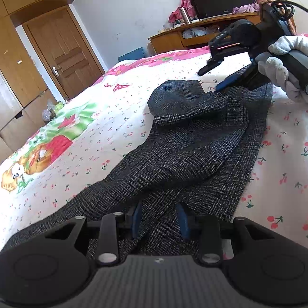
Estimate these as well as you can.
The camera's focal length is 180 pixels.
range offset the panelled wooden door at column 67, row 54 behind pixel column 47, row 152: 6 feet
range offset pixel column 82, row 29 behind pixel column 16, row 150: 3 feet
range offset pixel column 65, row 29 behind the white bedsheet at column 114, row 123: 6 feet
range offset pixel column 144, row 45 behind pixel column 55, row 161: 6 feet
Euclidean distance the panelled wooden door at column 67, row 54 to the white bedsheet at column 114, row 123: 10 feet
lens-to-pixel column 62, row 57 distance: 8 feet
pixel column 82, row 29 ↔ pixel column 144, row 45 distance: 5 feet
